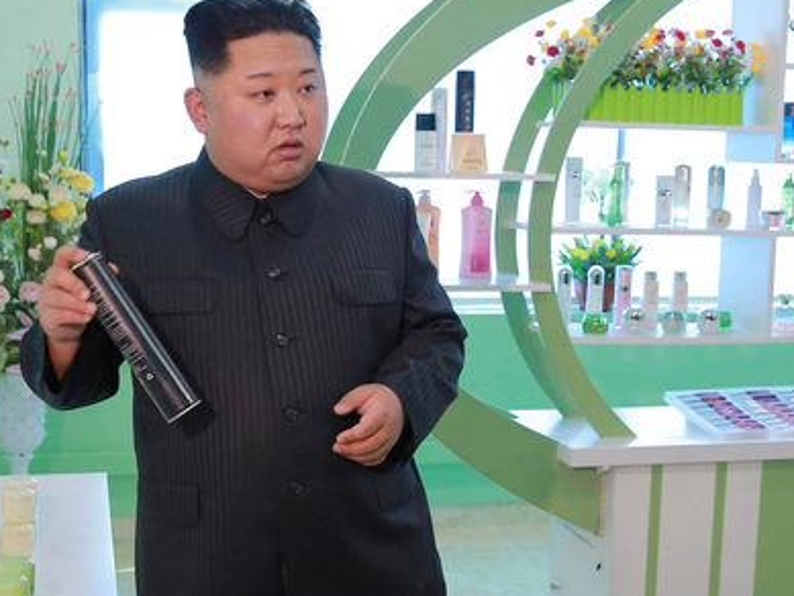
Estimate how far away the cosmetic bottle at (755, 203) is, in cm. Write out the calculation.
Endpoints: (756, 169), (753, 229)
Actual size ≈ 19.1 cm
Size in the image = √((756 - 753)² + (229 - 169)²) = 60 px
Focal length ≈ 1150 px
Depth = focal length · actual size / size in the image = 1150 · 19.1 / 60 = 366.1 cm
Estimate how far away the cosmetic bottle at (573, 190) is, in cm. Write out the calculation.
Endpoints: (573, 157), (573, 223)
Actual size ≈ 21.5 cm
Size in the image = 223 - 157 = 66 px
Depth = focal length · actual size / size in the image = 1150 · 21.5 / 66 = 374.6 cm
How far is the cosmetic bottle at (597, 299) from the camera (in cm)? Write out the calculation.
Endpoints: (595, 264), (595, 334)
Actual size ≈ 22.2 cm
Size in the image = 334 - 264 = 70 px
Depth = focal length · actual size / size in the image = 1150 · 22.2 / 70 = 364.7 cm
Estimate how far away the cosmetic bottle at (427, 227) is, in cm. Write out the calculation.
Endpoints: (430, 191), (430, 259)
Actual size ≈ 20.1 cm
Size in the image = 259 - 191 = 68 px
Depth = focal length · actual size / size in the image = 1150 · 20.1 / 68 = 339.9 cm
